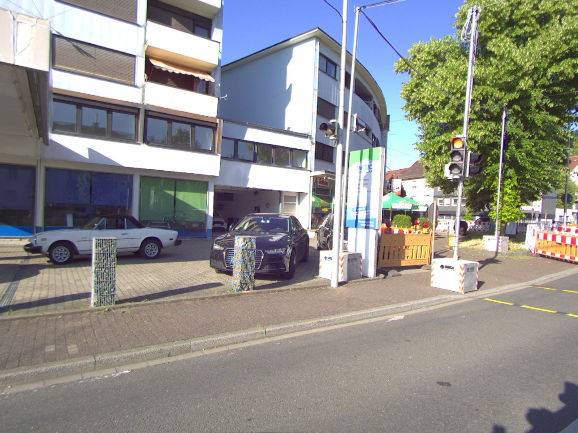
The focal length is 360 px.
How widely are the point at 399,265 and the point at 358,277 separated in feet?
10.7

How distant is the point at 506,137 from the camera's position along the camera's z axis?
16997 millimetres

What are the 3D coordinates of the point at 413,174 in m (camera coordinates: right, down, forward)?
(25.73, -8.29, 75.21)

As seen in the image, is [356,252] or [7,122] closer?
[356,252]

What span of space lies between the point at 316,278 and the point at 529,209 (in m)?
59.2

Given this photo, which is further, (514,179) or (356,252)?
(514,179)

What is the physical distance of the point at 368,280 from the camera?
26.0 feet

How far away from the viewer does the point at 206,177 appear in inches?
705

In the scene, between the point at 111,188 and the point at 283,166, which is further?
the point at 283,166

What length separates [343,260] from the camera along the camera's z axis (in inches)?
319

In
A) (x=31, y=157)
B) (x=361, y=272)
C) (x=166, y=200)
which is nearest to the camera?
(x=361, y=272)

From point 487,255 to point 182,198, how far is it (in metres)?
13.5

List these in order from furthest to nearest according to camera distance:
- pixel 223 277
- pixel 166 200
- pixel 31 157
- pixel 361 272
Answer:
1. pixel 166 200
2. pixel 31 157
3. pixel 361 272
4. pixel 223 277

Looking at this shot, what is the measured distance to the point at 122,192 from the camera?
1577cm

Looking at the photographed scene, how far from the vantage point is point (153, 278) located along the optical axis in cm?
711

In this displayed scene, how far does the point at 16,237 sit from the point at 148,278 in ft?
31.1

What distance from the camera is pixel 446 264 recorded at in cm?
804

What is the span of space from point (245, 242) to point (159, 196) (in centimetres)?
1166

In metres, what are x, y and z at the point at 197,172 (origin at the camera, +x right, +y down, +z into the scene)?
(-4.54, -2.11, 17.47)

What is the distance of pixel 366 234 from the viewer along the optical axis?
347 inches

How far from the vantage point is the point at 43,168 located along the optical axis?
14.0 meters

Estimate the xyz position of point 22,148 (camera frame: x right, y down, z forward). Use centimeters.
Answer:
(-1010, -249, 1299)

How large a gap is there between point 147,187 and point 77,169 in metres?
2.98
